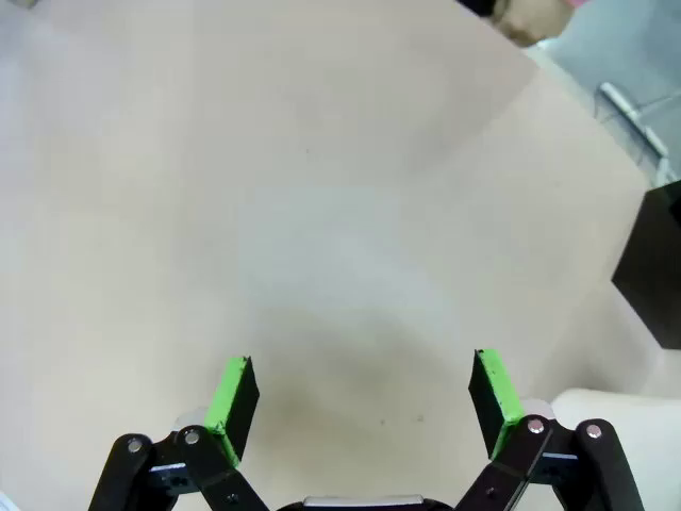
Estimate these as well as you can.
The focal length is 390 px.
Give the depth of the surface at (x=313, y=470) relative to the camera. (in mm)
236 mm.
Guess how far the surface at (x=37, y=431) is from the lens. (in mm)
213 mm.
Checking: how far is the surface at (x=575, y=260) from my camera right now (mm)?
272 mm.
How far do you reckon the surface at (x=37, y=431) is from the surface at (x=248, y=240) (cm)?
23.0 cm.
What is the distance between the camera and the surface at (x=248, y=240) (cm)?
24.6 cm.
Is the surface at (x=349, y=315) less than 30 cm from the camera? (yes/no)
Yes.
